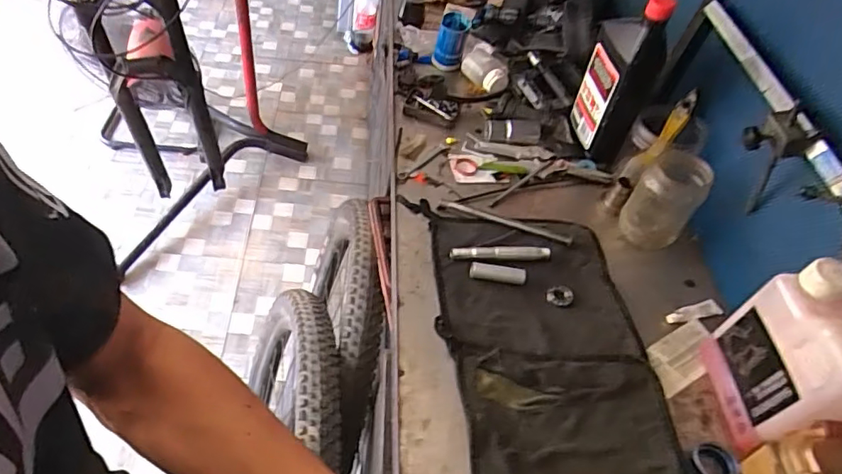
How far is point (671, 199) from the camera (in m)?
0.673
